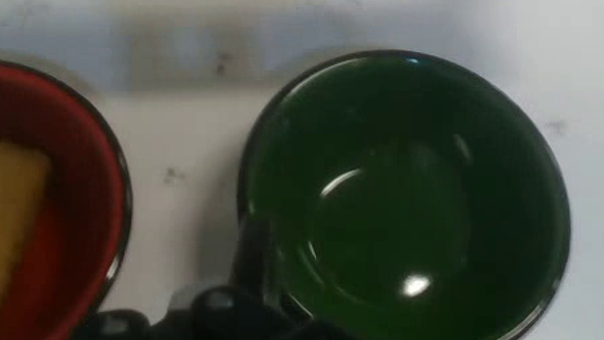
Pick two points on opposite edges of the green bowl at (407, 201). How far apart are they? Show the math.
True size ≈ 15.2 cm
Opposite edges: (248, 139), (566, 266)
Size in the image = √((566 - 248)² + (266 - 139)²) = 342 px
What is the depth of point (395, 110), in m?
0.424
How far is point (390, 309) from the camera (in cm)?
39.6
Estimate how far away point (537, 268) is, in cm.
36.5
